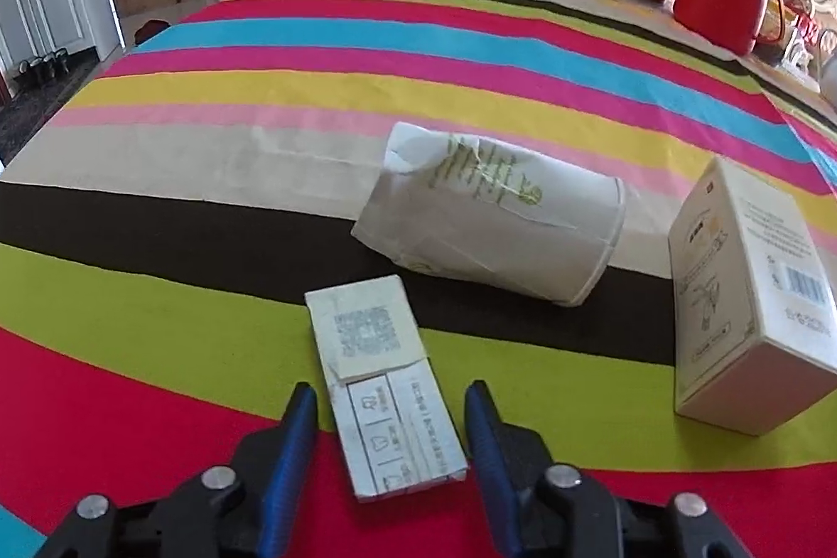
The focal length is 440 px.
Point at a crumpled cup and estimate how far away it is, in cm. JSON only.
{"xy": [494, 218], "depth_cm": 13.7}
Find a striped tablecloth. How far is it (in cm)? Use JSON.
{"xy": [110, 318], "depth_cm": 14.6}
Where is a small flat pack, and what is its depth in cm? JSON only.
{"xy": [380, 382], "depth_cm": 11.9}
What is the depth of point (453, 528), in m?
0.110
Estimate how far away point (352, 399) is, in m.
0.117
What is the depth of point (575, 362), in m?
0.142
